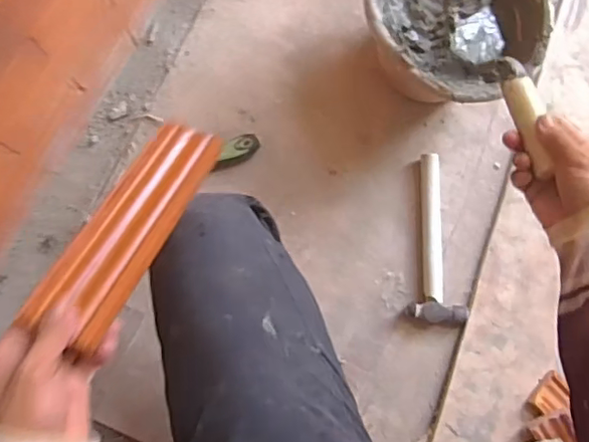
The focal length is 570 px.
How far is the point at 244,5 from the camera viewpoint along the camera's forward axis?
0.905 m

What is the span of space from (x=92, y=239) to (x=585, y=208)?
17.61 inches

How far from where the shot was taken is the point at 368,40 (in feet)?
2.902

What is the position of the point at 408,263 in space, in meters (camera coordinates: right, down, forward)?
(0.174, 0.065, 0.862)

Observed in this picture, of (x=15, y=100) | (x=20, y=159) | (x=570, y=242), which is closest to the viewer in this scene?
(x=570, y=242)

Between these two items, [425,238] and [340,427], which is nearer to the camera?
[340,427]

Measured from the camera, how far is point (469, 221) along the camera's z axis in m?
0.872

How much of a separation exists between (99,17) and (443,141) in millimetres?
528

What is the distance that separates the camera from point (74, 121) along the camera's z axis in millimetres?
841

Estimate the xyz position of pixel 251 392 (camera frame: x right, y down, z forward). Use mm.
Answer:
(-39, 160, 541)

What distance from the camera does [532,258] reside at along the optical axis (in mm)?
863

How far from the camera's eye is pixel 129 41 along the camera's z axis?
2.900ft

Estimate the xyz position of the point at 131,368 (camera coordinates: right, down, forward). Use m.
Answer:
(-0.231, 0.209, 0.831)

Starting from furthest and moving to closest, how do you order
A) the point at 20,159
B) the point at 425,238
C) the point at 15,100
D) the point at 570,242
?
the point at 425,238
the point at 20,159
the point at 15,100
the point at 570,242

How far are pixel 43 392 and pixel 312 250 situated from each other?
50.3 centimetres

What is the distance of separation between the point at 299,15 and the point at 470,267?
0.477m

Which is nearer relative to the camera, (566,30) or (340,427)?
(340,427)

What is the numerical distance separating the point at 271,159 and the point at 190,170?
1.184ft

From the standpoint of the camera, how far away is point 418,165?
876mm

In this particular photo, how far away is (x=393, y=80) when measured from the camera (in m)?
0.883

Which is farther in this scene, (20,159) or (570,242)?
(20,159)

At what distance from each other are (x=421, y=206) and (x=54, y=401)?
614 millimetres

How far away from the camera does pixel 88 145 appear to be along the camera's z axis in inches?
34.30
